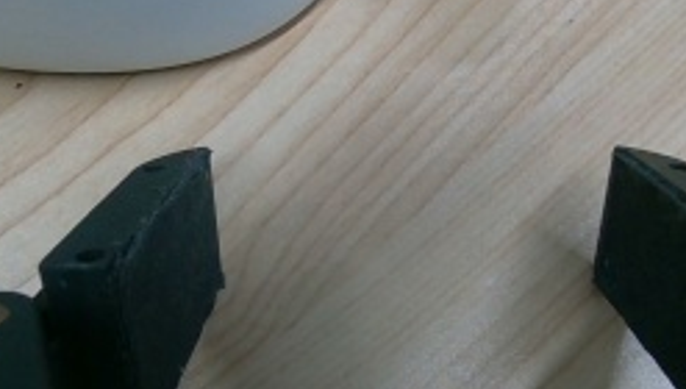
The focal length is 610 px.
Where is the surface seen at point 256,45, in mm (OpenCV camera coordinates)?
(-18, -31, 129)

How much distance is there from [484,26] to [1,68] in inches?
3.93

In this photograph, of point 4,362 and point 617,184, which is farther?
point 617,184

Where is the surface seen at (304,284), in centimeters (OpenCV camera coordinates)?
(-0.7, 1.6, 10.5)

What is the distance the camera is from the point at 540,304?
0.102 m

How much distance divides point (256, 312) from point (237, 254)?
11 mm

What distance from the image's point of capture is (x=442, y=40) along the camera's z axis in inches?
5.04

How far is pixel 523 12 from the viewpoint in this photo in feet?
0.431

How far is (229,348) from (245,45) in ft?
0.208

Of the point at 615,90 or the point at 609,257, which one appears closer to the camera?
the point at 609,257

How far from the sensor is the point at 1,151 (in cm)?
11.9

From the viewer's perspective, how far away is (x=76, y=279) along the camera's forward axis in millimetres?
65

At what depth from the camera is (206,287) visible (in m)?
0.093

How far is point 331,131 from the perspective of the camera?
11.9cm

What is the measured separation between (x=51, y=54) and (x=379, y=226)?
0.071 m

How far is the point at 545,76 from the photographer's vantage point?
12.3 centimetres

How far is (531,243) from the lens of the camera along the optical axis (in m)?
0.107

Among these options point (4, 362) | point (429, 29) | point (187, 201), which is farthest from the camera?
point (429, 29)

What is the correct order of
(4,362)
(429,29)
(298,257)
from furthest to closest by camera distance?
(429,29)
(298,257)
(4,362)

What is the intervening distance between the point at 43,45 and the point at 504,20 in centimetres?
9.3

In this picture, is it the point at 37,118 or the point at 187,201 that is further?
the point at 37,118

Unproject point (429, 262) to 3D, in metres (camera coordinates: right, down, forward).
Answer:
(0.015, 0.012, 0.106)

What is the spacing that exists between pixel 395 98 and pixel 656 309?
64 mm
